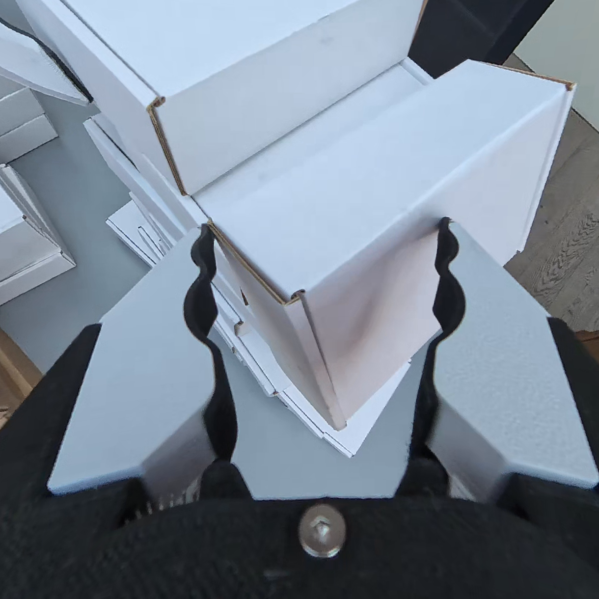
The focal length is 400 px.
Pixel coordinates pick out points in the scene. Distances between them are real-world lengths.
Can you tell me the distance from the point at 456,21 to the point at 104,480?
83.8 centimetres

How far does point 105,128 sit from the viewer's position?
0.237 m

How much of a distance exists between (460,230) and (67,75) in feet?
0.563

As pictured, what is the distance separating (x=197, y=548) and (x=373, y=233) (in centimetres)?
9.4

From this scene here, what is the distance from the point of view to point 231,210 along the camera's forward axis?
0.462 feet

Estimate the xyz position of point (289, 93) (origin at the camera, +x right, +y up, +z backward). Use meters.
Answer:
(-0.004, 0.087, -0.157)

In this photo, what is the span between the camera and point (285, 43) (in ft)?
0.457

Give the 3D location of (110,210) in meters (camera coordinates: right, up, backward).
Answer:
(-0.282, 0.140, -0.608)

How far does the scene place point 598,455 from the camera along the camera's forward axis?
6.2 cm

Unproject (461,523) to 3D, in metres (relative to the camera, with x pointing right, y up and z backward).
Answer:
(0.021, -0.028, -0.053)

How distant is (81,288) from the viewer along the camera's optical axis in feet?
1.901

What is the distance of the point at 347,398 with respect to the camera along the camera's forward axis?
0.172 metres

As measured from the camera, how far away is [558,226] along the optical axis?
1.639 metres

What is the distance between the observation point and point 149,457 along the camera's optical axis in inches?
2.66

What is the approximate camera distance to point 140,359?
84mm
